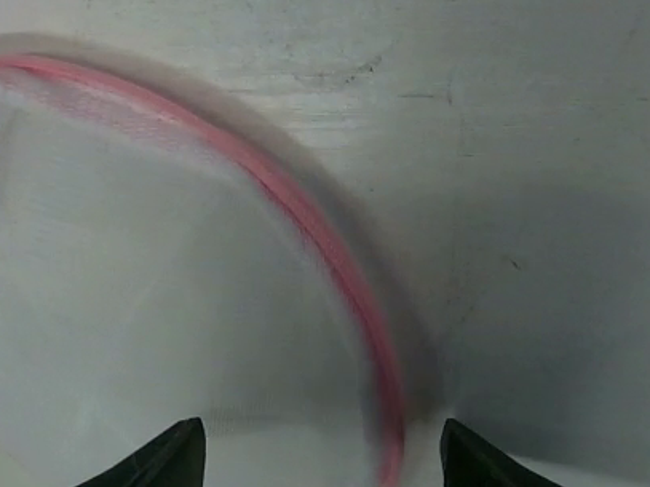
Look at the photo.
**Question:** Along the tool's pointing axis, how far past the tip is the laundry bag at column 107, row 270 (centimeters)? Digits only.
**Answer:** 3.3

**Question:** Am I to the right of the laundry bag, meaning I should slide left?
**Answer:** Yes.

